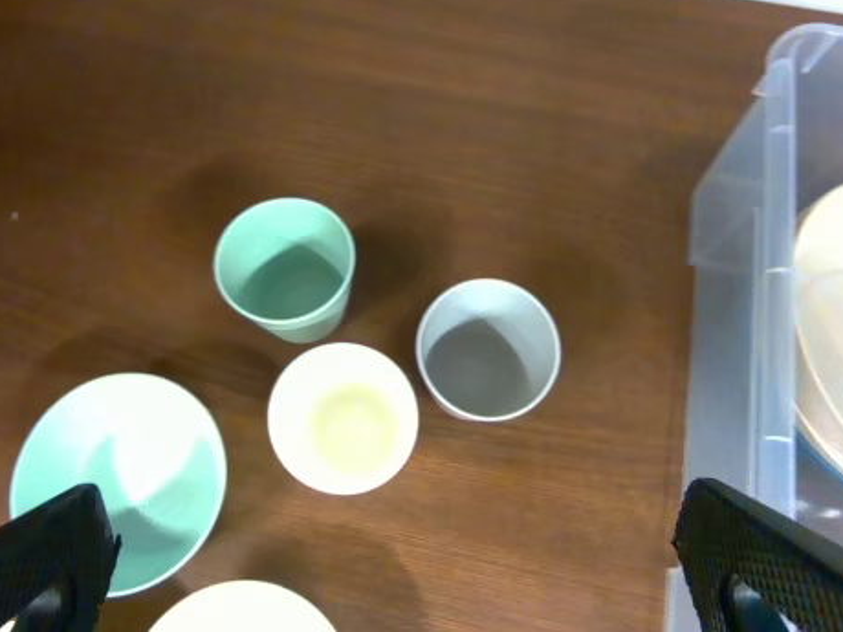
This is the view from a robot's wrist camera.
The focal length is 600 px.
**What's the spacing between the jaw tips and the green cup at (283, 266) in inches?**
12.9

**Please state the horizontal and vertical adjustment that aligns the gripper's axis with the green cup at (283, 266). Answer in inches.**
left: 3.1 / down: 3.3

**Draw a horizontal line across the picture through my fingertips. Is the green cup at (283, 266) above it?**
yes

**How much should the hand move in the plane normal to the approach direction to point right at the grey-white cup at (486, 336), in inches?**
right: 2.3 / down: 4.8

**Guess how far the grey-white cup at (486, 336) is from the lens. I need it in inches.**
15.6

